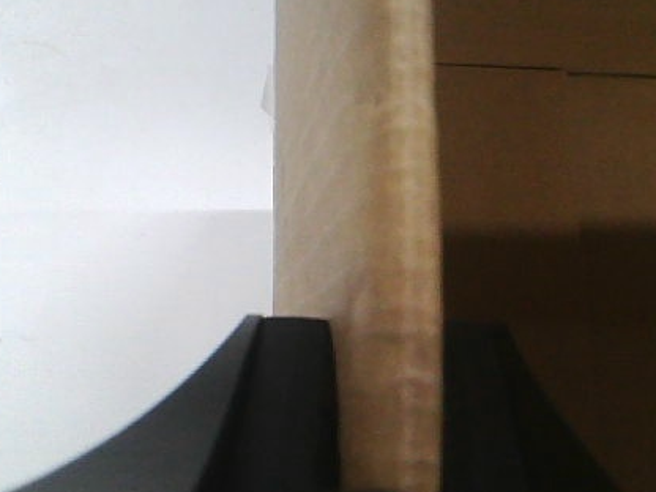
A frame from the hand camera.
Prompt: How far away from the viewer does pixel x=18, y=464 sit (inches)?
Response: Pixel x=18, y=464 sits about 13.9 inches away.

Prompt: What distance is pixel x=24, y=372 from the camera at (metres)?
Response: It's about 0.364 metres away.

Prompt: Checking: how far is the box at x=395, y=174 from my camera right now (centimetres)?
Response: 9.1 centimetres from the camera.

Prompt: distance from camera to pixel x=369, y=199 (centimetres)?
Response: It's 9.6 centimetres away.

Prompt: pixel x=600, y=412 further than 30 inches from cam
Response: no

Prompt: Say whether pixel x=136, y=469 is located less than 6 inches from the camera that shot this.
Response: yes

